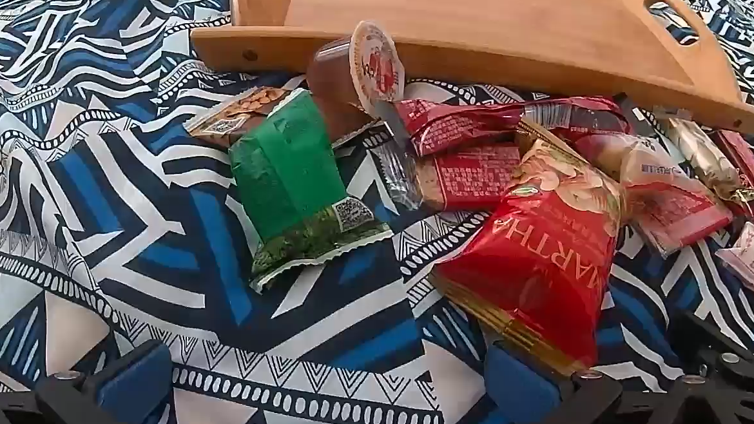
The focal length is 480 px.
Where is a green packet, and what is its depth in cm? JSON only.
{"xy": [296, 200], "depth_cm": 15.8}
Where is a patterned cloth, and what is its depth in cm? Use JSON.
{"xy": [24, 212], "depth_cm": 16.4}
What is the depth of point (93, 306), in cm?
14.7
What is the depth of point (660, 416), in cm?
6.7
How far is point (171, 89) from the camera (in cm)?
23.3
